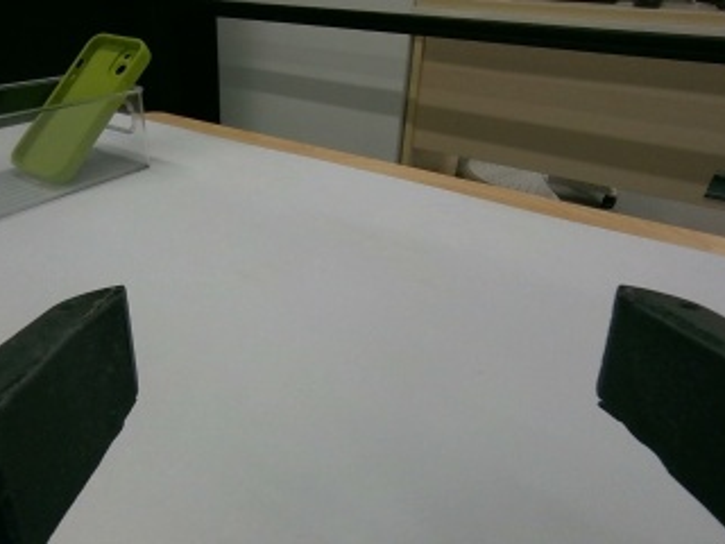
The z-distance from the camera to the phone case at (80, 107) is 38 centimetres.
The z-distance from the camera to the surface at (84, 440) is 7 centimetres.
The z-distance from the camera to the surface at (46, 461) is 6 centimetres.
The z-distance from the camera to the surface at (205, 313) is 27 centimetres.
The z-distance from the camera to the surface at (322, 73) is 155 centimetres.
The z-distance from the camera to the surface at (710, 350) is 7 centimetres.
